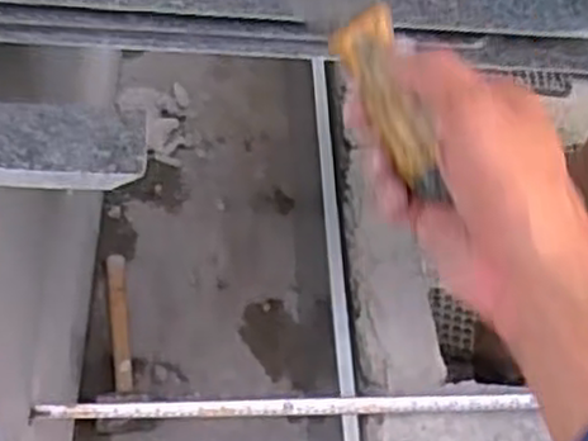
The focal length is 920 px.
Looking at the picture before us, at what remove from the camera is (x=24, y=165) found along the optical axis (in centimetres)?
62.5

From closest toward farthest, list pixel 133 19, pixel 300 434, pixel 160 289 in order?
pixel 133 19 < pixel 300 434 < pixel 160 289

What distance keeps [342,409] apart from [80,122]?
0.633 meters

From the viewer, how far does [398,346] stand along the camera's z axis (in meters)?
1.260

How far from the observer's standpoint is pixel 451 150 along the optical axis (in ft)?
1.282

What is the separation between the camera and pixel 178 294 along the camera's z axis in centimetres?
172.1

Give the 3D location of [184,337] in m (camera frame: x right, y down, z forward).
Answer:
(-0.199, 0.212, 1.676)

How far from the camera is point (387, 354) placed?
1257 millimetres

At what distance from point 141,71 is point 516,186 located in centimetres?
175.3

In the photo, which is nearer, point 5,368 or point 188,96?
point 5,368

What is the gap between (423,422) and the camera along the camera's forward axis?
1185 mm

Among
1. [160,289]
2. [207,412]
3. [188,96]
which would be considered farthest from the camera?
[188,96]

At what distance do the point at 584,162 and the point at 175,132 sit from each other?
3.087 ft

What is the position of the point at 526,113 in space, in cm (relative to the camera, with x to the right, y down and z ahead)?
(10.0, -4.6, 39.6)

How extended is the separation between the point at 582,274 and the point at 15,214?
2.414 feet

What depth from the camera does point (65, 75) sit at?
4.436ft

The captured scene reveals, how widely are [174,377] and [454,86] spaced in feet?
4.283

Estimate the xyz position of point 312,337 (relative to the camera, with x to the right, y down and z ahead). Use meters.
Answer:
(0.034, 0.214, 1.696)

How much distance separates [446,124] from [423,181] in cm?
4.7

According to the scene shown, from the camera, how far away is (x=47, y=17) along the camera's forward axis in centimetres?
68.6

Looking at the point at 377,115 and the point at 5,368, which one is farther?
the point at 5,368

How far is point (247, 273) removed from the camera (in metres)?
1.769

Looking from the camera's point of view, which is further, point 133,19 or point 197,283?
point 197,283
